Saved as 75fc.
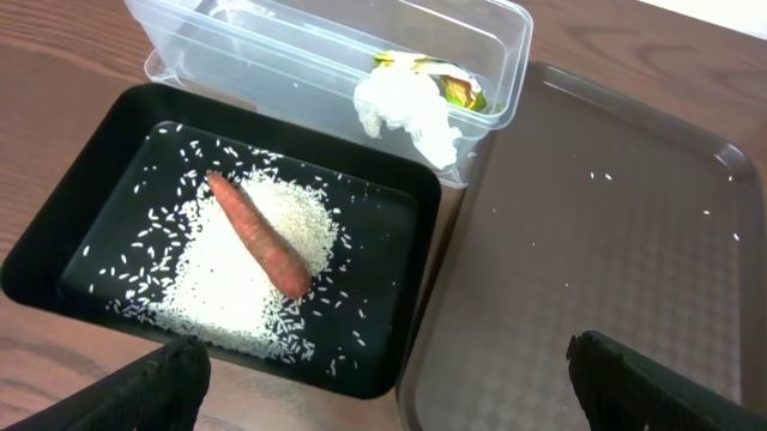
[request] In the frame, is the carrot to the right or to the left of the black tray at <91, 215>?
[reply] right
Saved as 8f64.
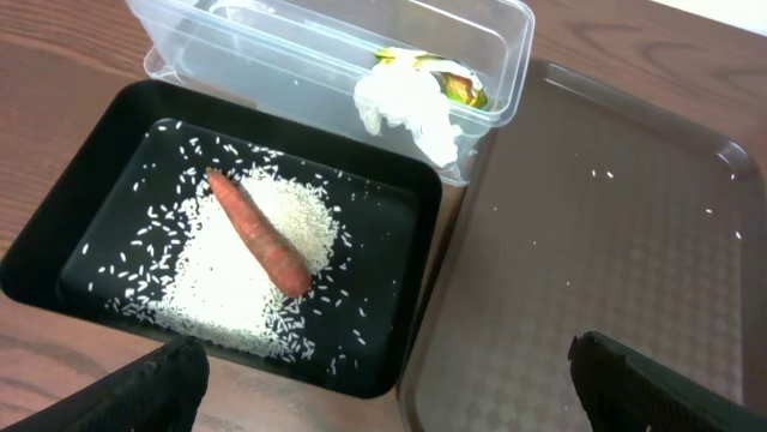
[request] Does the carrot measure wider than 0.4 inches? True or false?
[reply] true
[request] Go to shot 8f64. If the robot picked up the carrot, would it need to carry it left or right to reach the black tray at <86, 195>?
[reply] left
